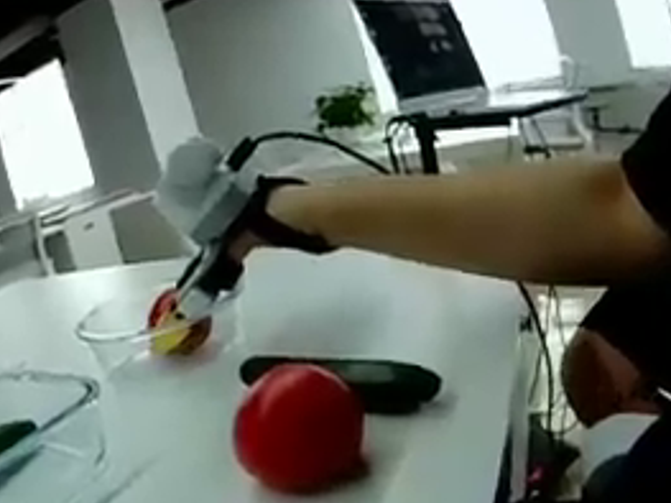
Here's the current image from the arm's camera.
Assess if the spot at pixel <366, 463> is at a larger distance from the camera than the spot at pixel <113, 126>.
No

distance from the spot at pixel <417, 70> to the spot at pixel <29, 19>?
4.512 meters

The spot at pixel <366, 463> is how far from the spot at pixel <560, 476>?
1.177 meters

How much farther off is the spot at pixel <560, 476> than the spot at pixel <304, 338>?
0.719 meters

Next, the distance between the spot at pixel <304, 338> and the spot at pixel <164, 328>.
0.135 meters

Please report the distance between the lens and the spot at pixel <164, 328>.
0.453 meters

